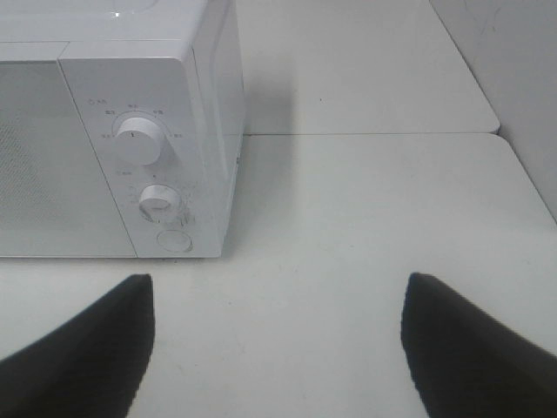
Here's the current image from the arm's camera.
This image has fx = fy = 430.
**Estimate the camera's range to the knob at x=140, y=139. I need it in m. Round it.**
0.34

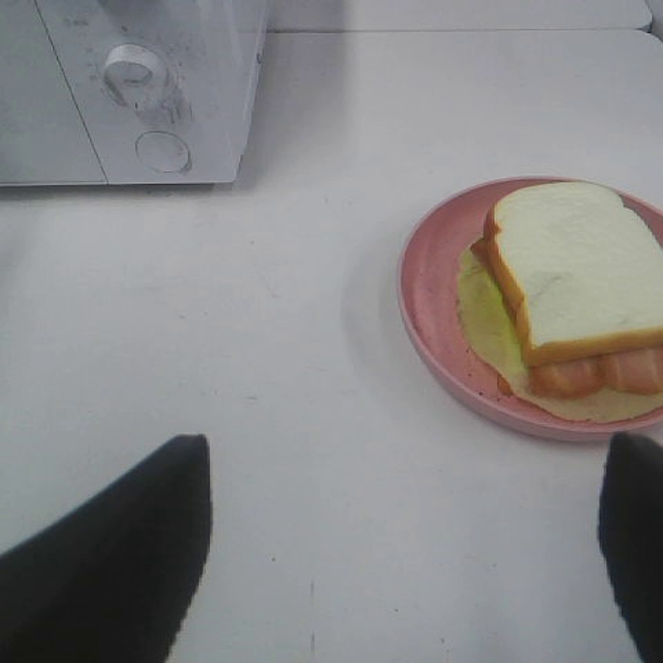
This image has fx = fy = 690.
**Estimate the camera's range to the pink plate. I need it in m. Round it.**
0.47

